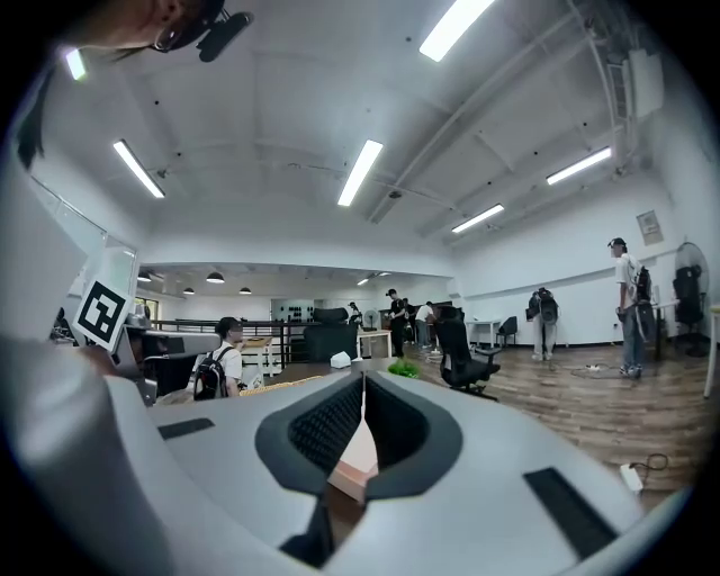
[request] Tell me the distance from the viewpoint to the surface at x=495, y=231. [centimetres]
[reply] Around 360.2 centimetres.
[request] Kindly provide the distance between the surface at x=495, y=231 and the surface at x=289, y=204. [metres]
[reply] Around 5.064 metres.
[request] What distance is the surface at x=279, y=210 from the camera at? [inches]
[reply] Around 130.0 inches.
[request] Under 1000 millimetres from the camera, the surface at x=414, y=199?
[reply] No.
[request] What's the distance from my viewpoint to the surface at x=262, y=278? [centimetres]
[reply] Around 574.3 centimetres.
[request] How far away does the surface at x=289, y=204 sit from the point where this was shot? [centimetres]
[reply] Around 340.2 centimetres.
